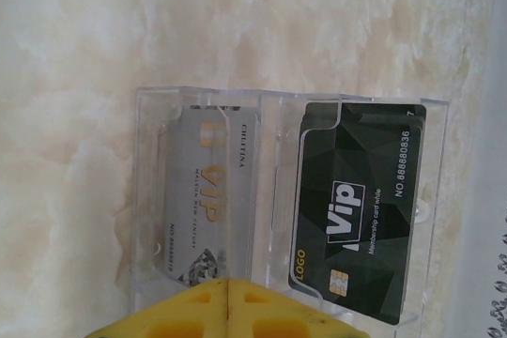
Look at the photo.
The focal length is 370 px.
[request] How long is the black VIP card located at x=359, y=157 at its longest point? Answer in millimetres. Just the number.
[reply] 92
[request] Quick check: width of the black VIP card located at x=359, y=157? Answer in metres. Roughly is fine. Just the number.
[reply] 0.05
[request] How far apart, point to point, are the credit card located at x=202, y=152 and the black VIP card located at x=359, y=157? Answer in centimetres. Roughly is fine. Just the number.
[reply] 7
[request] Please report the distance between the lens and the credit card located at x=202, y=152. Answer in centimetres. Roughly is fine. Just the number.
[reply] 16
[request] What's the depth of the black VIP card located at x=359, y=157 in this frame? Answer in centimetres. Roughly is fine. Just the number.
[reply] 16
